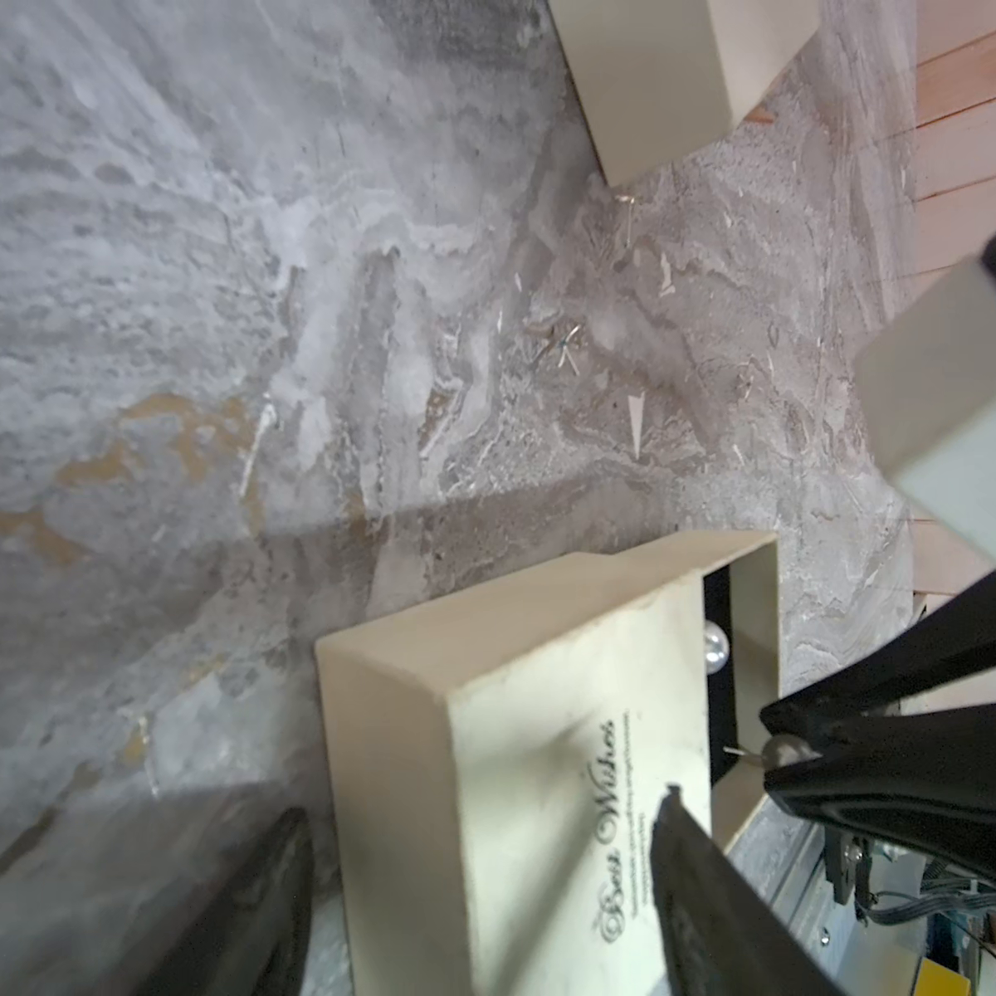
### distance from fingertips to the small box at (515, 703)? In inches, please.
1.1 inches.

